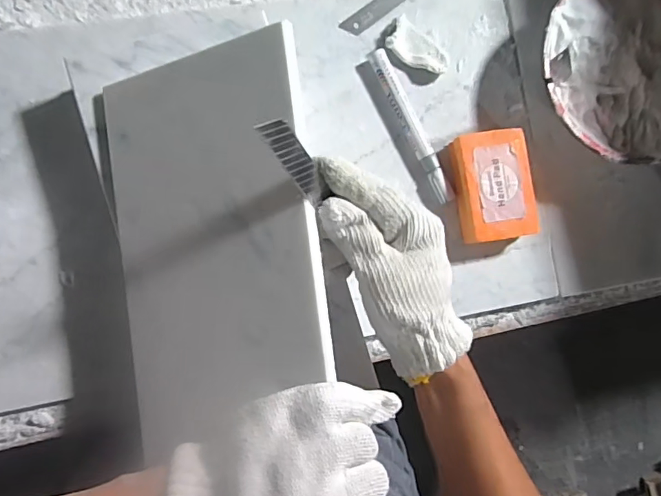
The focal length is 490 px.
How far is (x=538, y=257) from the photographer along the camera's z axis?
1.459ft

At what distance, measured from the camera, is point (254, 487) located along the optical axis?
0.255 m

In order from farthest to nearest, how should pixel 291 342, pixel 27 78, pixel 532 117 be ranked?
pixel 532 117, pixel 27 78, pixel 291 342

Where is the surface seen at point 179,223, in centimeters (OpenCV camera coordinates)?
(-10.0, -1.6, 32.2)

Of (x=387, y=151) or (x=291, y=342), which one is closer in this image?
(x=291, y=342)

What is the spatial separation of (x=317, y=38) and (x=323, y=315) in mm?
268

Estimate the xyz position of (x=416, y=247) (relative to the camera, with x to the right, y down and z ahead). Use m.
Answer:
(0.053, 0.000, 0.296)

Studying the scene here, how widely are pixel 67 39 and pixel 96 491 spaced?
346 millimetres

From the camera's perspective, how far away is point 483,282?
442 millimetres

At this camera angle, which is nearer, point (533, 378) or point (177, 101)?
point (177, 101)

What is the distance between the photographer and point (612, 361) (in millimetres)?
1258

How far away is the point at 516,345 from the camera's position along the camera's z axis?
1.281 meters

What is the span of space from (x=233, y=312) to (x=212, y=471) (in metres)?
0.091

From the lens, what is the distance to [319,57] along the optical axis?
1.412ft

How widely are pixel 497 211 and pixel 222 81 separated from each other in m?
0.246

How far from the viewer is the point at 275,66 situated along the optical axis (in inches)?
11.35

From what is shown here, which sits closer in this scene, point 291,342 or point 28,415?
point 291,342

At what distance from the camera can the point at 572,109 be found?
0.421m

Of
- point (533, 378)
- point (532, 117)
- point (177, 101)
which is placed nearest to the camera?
point (177, 101)

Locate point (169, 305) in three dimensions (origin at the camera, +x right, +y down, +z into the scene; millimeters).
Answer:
(-108, 39, 327)

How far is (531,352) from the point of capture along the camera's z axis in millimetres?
1282

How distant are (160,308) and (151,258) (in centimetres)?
3.4

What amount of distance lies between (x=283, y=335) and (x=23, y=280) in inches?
9.52
